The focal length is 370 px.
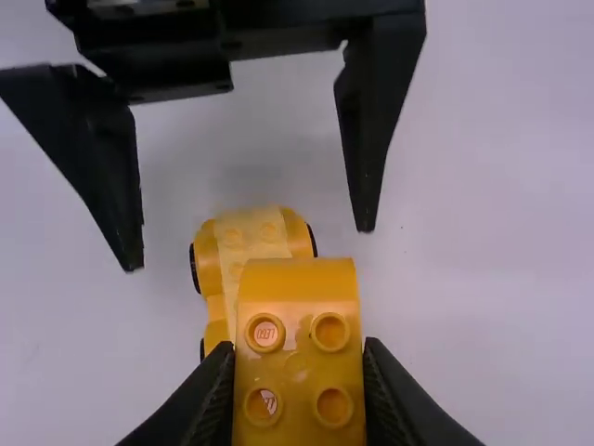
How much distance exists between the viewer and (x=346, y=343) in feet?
0.286

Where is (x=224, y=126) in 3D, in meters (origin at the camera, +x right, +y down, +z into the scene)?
(-0.049, -0.067, 0.242)

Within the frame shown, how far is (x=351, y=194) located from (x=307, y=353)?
87 mm

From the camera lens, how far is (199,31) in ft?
0.403

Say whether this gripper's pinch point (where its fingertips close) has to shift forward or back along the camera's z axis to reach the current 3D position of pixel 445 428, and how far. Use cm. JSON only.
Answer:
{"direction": "back", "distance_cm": 4.0}

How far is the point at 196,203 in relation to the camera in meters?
0.215

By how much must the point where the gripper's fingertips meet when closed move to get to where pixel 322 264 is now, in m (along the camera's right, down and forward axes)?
(0.006, -0.024, 0.010)

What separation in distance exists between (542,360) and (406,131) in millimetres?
157

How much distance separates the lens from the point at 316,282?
0.098 metres

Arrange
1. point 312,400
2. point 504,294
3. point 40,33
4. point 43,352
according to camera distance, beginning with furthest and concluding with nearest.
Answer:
point 40,33, point 504,294, point 43,352, point 312,400

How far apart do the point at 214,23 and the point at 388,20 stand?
0.057 metres

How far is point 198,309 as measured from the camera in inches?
7.35

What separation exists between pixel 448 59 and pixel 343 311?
0.881 ft

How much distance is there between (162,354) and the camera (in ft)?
0.578

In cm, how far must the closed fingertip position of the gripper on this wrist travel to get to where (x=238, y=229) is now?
8.6

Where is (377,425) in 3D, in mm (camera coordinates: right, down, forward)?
(17, 43, 79)

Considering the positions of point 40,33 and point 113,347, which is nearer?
point 113,347

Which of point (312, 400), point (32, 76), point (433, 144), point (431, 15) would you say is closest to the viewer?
point (312, 400)

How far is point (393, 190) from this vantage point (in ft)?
0.740

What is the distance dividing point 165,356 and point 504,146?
248 millimetres

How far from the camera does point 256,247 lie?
0.164m

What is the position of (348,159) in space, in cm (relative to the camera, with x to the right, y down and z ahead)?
(2.2, -3.0, 16.2)

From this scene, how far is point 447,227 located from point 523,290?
0.174 ft

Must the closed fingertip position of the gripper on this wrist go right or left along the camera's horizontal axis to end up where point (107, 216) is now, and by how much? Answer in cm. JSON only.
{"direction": "left", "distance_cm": 7.0}

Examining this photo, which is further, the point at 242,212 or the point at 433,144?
the point at 433,144

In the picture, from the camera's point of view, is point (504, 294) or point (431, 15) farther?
point (431, 15)

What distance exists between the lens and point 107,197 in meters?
0.129
